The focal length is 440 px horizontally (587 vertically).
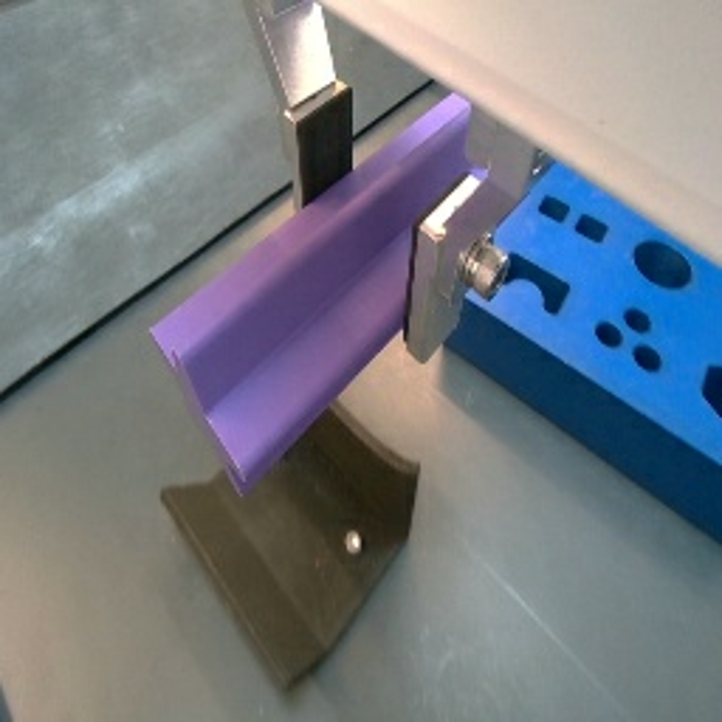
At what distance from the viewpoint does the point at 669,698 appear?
247 millimetres

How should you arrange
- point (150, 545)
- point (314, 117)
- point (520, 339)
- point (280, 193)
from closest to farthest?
point (314, 117) < point (150, 545) < point (520, 339) < point (280, 193)

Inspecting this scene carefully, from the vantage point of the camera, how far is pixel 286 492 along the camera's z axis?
0.992 ft

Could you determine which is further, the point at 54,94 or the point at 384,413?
the point at 54,94

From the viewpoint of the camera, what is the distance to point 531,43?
68mm

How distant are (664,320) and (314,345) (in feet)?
0.977

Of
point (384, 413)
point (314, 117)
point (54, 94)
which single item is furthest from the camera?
point (54, 94)

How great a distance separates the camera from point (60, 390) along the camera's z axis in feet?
1.161

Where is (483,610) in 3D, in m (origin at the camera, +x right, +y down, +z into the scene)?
(0.081, 0.116, 0.271)

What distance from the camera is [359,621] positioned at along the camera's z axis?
26.9 cm

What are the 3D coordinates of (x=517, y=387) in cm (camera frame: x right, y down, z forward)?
(12.8, 1.6, 34.0)

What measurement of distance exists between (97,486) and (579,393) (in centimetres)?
34.5

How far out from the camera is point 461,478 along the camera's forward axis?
31.4cm

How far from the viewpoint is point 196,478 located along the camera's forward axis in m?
0.316

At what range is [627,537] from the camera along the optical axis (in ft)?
0.956

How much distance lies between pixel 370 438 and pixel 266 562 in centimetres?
9.2

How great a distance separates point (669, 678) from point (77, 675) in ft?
1.130

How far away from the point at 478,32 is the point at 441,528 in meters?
0.258

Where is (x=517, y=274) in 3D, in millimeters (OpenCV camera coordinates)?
(135, -53, 359)

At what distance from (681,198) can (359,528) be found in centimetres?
25.3

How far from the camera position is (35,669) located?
258 mm

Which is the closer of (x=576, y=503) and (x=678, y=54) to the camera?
(x=678, y=54)
